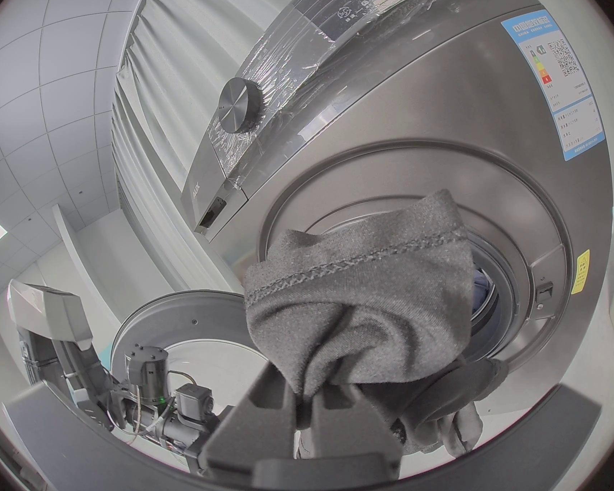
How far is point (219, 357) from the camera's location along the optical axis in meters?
0.286

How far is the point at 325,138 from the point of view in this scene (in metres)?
0.147

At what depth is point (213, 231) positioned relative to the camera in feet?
1.088

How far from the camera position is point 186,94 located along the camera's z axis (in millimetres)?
727

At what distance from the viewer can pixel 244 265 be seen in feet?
1.137

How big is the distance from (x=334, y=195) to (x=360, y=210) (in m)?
0.031

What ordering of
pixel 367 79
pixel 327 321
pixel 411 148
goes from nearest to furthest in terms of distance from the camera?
1. pixel 327 321
2. pixel 367 79
3. pixel 411 148

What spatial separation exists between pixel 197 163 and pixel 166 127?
1198 millimetres

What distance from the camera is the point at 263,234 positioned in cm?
26.7

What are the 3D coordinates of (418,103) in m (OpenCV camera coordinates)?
(0.080, -0.099, 0.100)

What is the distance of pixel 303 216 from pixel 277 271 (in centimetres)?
16.5

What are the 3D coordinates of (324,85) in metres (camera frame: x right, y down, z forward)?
(0.015, -0.126, 0.119)

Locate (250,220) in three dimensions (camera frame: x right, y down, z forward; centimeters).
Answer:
(-8.0, -3.5, 25.8)

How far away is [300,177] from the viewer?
7.18 inches

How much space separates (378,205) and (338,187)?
43 mm

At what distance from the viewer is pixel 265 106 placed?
0.147 m

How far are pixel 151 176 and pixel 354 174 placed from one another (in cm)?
161.5

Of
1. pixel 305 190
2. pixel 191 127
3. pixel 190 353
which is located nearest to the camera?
pixel 305 190

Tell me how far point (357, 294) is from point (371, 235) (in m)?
0.019

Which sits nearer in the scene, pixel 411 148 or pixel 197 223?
pixel 411 148

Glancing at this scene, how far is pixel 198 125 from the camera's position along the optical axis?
2.634 feet

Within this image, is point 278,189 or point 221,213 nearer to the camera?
point 278,189

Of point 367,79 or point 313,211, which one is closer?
point 367,79
